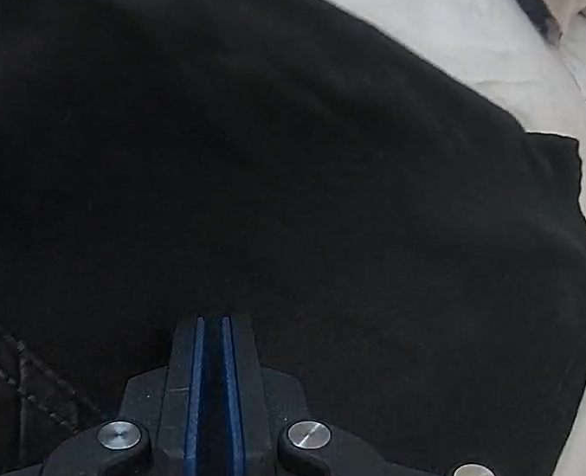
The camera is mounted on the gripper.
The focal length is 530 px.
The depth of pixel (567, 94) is 92.7 centimeters.
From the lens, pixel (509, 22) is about 81.1 centimeters away.
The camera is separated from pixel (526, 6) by 100.9 centimeters.
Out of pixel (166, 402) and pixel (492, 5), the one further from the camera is pixel (492, 5).
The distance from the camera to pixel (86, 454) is 7.2 centimeters.
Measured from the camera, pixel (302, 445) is 8.0 centimeters away.
